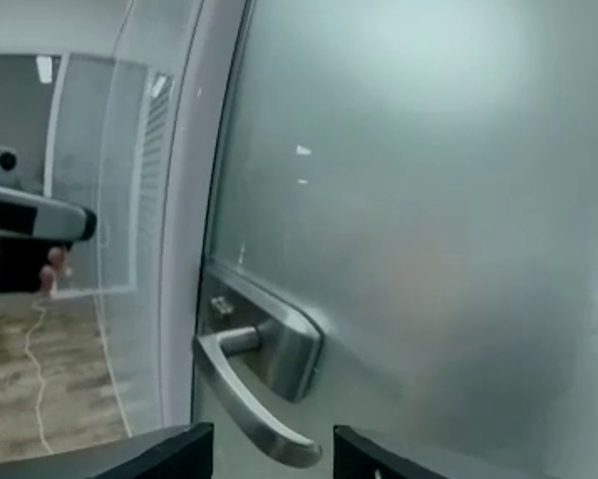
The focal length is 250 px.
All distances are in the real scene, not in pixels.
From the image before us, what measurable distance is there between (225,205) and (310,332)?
0.521 ft

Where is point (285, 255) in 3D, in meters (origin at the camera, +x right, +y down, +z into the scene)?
(-0.010, 0.012, 0.190)

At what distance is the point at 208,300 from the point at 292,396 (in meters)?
0.133

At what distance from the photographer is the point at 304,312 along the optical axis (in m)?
0.171

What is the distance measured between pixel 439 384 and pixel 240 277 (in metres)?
0.172

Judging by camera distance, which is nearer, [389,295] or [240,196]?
[389,295]

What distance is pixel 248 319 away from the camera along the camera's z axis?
188 mm

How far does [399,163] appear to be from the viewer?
138 mm

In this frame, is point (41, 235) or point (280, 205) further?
point (280, 205)

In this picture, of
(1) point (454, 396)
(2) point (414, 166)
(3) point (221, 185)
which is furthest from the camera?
(3) point (221, 185)

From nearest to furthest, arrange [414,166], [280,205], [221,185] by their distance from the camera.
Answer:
[414,166]
[280,205]
[221,185]

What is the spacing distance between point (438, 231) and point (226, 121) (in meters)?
0.219

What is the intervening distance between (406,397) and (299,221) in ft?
0.429

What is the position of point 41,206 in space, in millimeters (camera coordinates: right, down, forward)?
(-160, -32, 116)

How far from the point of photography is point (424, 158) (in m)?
0.129

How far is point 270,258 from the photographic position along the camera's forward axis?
0.202 m

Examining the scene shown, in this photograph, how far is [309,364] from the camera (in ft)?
0.508

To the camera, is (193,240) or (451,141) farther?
(193,240)

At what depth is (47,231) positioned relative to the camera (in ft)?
0.391

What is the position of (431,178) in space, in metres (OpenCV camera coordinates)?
(0.066, -0.032, 0.126)

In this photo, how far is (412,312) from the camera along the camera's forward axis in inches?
4.84

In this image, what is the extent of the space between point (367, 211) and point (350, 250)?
0.079ft

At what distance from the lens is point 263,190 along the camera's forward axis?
0.215 meters
